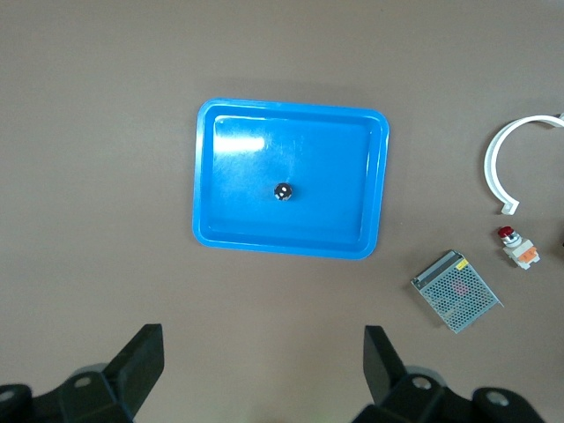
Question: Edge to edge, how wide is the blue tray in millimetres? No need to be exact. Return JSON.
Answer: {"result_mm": 335}

